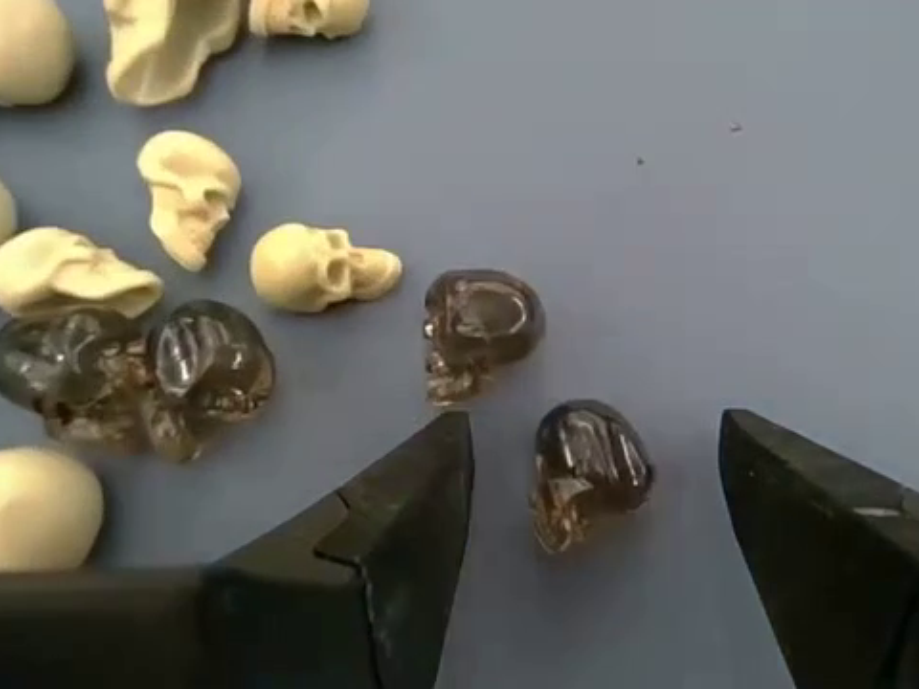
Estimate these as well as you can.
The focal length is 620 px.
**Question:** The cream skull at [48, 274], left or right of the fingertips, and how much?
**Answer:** Just about 9cm left.

